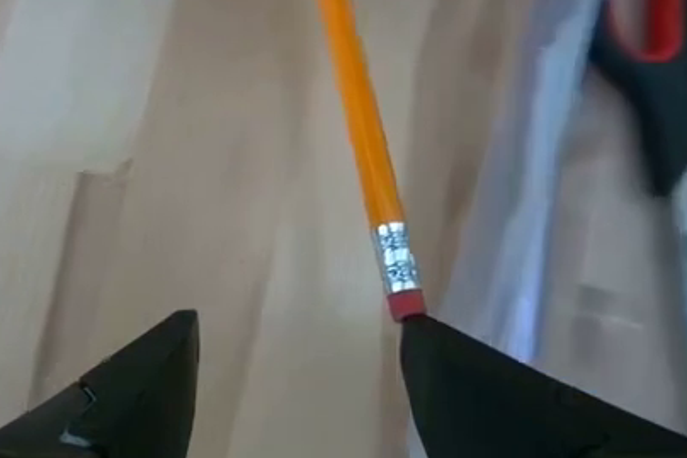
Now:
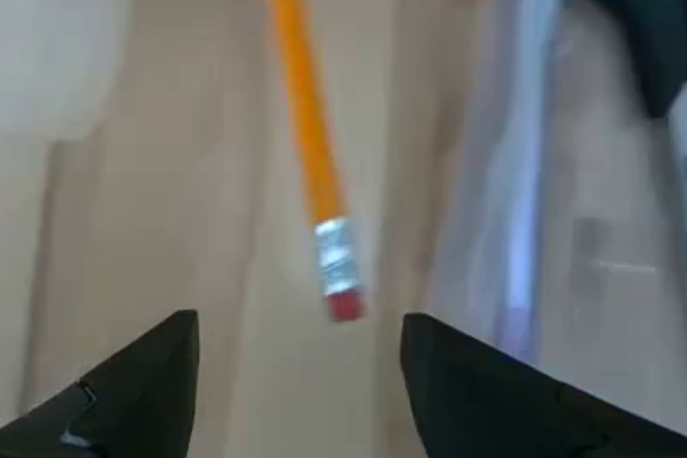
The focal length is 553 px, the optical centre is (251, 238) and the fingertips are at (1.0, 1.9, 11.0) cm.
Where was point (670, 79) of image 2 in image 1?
[676, 161]
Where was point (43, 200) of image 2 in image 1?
[67, 227]
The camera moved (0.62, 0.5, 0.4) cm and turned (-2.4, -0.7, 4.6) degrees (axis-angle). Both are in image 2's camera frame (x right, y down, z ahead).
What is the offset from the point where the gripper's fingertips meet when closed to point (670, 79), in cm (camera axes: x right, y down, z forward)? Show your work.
Same point in image 1: (676, 161)
Lens distortion: small, but the point shifts too little to triangulate reliably
Depth ≈ 14.6 cm
Right of the camera ≈ 11.2 cm
Down from the camera ≈ -4.3 cm
Offset = (right, down, depth) − fingertips = (11.2, -4.3, 14.6) − (1.0, 1.9, 11.0) = (10.2, -6.2, 3.6) cm
Between the fingers? no
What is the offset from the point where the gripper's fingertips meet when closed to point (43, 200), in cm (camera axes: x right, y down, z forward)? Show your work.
Same point in image 1: (67, 227)
Lens distortion: small
Without the rotation = (67, 227) rotated by (2.4, 0.7, -4.6) degrees = (73, 218)
Shift in x = 73 − 43 = 30 px
Pixels from centre = 73 − 251 = -178 px
Depth = (focal length × move right − pixels from centre × move ahead) ÷ shift = (553 × 0.62 − (-178) × 0.4) ÷ 30 = (342.86 − (-71.2)) ÷ 30 = 414.06 ÷ 30 = 13.8 cm
Right of the camera = (x − centre x) × depth ÷ focal length = (43 − 251) × 13.8 ÷ 553 = -5.2 cm
Down from the camera = (y − centre y) × depth ÷ focal length = (200 − 238) × 13.8 ÷ 553 = -0.9 cm
Offset = (right, down, depth) − fingertips = (-5.2, -0.9, 13.8) − (1.0, 1.9, 11.0) = (-6.2, -2.8, 2.8) cm
Between the fingers? no
